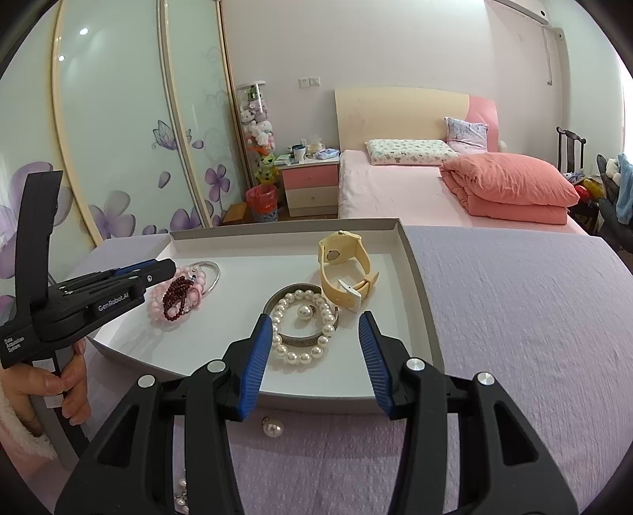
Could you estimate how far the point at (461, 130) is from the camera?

Maybe 1525mm.

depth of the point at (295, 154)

It's 1835mm away.

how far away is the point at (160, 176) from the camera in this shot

About 1085mm from the camera.

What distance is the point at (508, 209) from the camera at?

That's 816mm.

